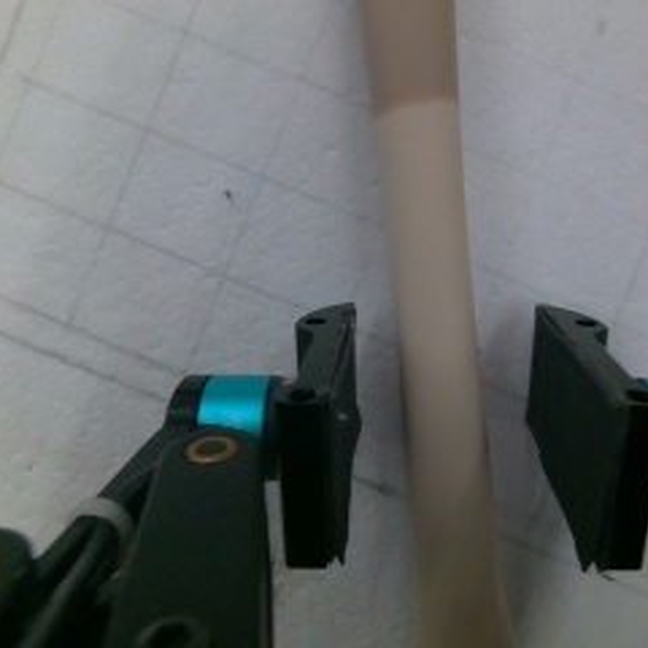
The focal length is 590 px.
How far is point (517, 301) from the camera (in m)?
0.11
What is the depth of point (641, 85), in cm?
10.9
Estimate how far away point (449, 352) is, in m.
0.09
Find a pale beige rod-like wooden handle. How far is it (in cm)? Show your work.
Pixel: (430, 295)
Edge pixels: (399, 327), (474, 320)
Apparent span = √((474 - 399)² + (327 - 320)²) = 75 px
Real span ≈ 1.2 cm
Depth = focal length · real span / apparent span = 590 · 1.2 / 75 = 9.4 cm
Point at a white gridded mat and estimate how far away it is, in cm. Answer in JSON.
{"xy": [74, 244], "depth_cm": 11.2}
